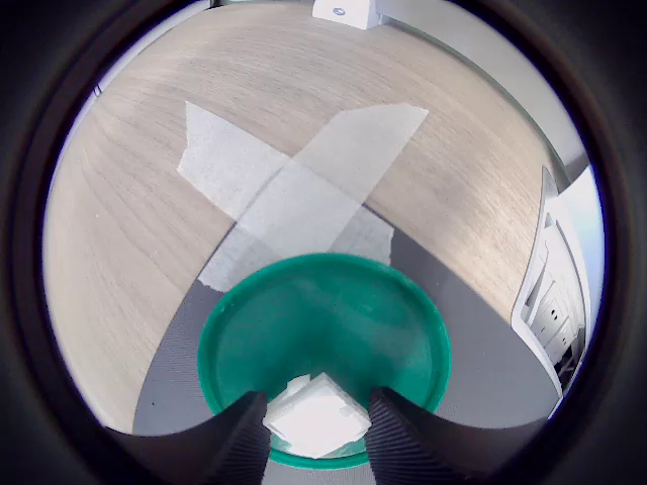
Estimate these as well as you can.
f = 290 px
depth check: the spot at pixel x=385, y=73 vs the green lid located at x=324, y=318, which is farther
the spot at pixel x=385, y=73
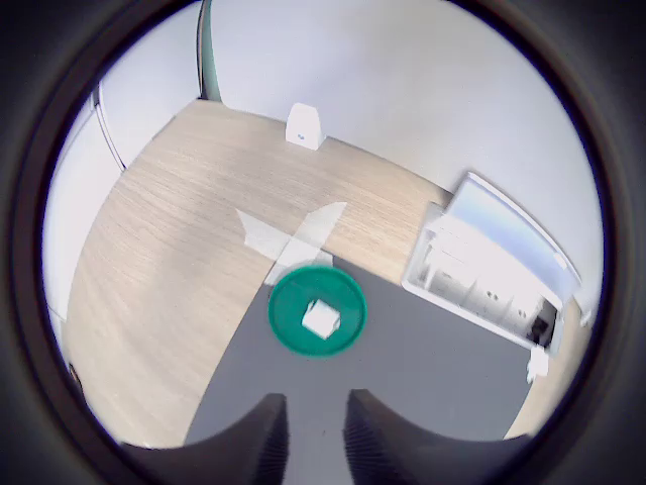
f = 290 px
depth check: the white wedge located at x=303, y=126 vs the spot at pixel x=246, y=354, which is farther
the white wedge located at x=303, y=126
